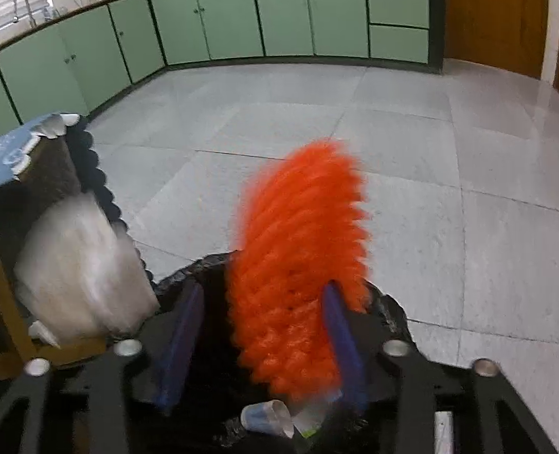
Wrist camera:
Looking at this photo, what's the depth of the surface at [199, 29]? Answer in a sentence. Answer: Relative to the camera, the surface at [199, 29] sits at a depth of 75.3 inches.
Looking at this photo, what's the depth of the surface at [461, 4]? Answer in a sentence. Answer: Relative to the camera, the surface at [461, 4] sits at a depth of 59.6 inches.
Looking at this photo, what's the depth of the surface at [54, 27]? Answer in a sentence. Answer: Relative to the camera, the surface at [54, 27] sits at a depth of 48.8 inches.
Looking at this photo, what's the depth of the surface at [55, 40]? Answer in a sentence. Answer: Relative to the camera, the surface at [55, 40] sits at a depth of 50.7 inches.
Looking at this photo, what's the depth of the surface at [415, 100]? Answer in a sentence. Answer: Relative to the camera, the surface at [415, 100] sits at a depth of 51.9 inches.
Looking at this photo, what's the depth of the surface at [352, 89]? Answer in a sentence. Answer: Relative to the camera, the surface at [352, 89] sits at a depth of 57.7 inches.
